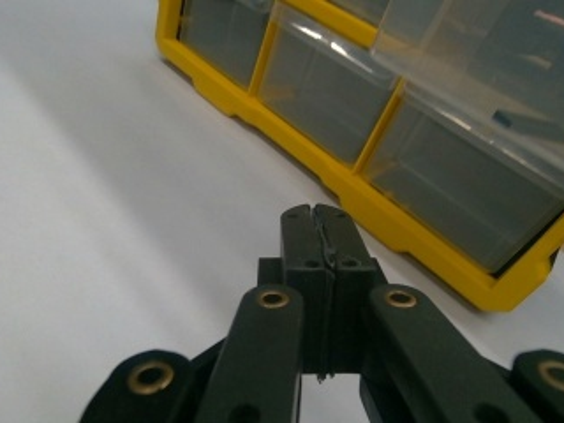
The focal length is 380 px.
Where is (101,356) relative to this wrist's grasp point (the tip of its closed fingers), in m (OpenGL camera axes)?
(-0.082, -0.053, -0.042)

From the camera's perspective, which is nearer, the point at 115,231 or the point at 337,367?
the point at 337,367

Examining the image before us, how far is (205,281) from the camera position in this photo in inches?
7.89

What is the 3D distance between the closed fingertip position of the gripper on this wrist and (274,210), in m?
0.15

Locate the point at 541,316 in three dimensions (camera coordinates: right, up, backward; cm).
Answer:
(18.7, -7.5, -27.5)

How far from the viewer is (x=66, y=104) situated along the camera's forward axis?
28.1 centimetres

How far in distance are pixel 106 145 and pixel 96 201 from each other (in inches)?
2.35

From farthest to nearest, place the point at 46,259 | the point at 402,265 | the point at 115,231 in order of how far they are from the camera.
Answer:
the point at 402,265, the point at 115,231, the point at 46,259

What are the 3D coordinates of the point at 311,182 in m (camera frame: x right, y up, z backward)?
(0.023, 0.023, -0.309)

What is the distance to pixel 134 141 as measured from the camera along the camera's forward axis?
0.27m

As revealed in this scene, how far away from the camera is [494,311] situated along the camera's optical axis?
0.24 meters

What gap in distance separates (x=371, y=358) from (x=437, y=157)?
0.646ft

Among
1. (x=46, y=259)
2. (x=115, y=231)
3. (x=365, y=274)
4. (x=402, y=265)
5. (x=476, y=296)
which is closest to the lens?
(x=365, y=274)

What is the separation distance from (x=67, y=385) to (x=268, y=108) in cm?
25.2

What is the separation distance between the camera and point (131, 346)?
0.16 m

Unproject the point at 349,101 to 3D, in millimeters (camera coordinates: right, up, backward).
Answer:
(49, 79, -275)

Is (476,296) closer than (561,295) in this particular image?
Yes

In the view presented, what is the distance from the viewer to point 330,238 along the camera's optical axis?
9.5 centimetres

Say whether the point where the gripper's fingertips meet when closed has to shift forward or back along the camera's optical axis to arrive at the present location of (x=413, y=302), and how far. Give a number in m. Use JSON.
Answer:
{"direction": "back", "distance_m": 0.040}

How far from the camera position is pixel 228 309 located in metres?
0.19

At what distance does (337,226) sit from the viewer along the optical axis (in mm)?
106

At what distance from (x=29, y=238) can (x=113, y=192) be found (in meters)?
0.05

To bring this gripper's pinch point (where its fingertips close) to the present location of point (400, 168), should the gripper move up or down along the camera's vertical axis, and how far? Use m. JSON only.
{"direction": "up", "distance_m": 0.036}

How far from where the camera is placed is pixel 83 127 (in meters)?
0.27

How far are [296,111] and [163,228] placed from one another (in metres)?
0.15

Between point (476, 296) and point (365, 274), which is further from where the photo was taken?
point (476, 296)

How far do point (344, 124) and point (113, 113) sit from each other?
0.579 feet
